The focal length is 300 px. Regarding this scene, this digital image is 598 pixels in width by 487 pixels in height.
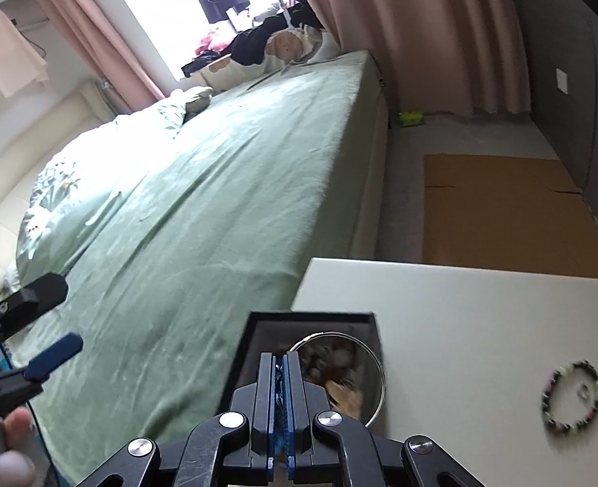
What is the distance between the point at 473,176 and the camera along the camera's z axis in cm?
94.5

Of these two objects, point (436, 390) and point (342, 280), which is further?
point (342, 280)

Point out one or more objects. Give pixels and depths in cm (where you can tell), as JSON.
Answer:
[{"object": "beaded bracelet", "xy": [573, 405]}, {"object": "thin silver bangle", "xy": [379, 381]}, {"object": "black jewelry box", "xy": [310, 319], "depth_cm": 21.6}, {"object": "green bed", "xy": [200, 197], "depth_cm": 57.0}, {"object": "white table", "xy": [487, 321], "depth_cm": 20.6}]

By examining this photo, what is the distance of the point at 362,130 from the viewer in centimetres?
71.2

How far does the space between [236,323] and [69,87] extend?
8.066 feet

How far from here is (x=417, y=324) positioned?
0.23 m

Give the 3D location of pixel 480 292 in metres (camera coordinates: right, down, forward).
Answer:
(0.164, 0.038, 0.226)

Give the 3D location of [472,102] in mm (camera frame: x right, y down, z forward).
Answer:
(842, -711, 1132)

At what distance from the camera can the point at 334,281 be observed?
11.67 inches

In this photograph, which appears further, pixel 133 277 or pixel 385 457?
pixel 133 277

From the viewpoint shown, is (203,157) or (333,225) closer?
(333,225)

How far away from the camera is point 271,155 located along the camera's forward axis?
582 mm

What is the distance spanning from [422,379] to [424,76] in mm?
1404

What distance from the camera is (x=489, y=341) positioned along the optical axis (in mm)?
194

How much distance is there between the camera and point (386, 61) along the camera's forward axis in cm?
116.8

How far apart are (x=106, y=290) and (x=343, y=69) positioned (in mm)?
1013

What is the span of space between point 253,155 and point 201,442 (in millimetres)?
612

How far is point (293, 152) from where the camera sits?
1.836 feet
